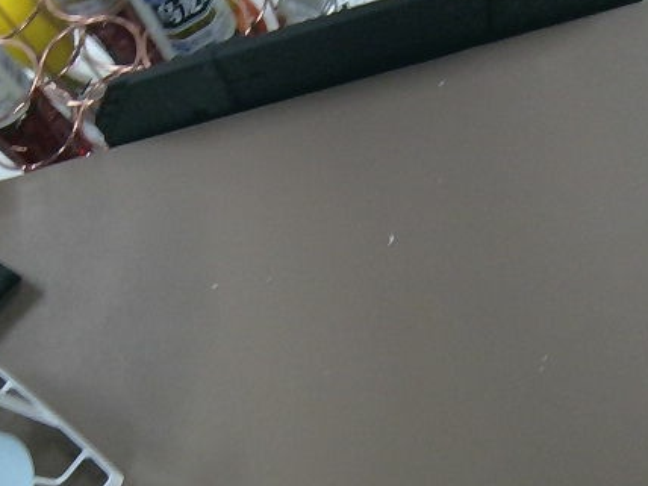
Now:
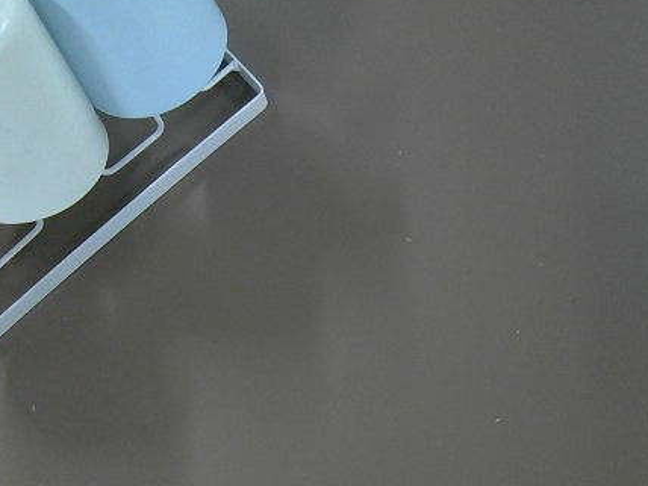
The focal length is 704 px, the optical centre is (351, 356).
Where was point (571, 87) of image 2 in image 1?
[404, 414]
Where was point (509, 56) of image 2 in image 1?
[342, 393]
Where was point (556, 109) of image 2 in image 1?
[393, 440]
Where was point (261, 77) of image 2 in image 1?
[113, 458]
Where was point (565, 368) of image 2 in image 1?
out of view
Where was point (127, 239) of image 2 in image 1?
out of view
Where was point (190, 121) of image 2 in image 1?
out of view
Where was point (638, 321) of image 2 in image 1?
out of view
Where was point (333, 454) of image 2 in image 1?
out of view
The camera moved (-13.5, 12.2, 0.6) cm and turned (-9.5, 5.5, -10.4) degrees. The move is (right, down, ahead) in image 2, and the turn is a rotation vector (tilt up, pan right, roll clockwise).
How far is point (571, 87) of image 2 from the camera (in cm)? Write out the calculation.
In image 1: (404, 414)
Lens distortion: small
Corrected for the turn = (404, 414) rotated by (9.5, -5.5, 10.4) degrees = (336, 300)
Shift in x = 336 - 571 = -235 px
Pixels from centre = 336 - 351 = -15 px
Depth = (focal length * move right - pixels from centre * move ahead) / shift = (704 * (-13.5) - (-15) * 0.6) / (-235) = (-9504 - (-9)) / (-235) = -9495 / (-235) = 40.4 cm
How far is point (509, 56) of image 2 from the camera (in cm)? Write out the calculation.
In image 1: (342, 393)
Lens distortion: small
Corrected for the turn = (342, 393) rotated by (9.5, -5.5, 10.4) degrees = (278, 268)
Shift in x = 278 - 509 = -231 px
Pixels from centre = 278 - 351 = -73 px
Depth = (focal length * move right - pixels from centre * move ahead) / shift = (704 * (-13.5) - (-73) * 0.6) / (-231) = (-9504 - (-43.8)) / (-231) = -9460.2 / (-231) = 41.0 cm
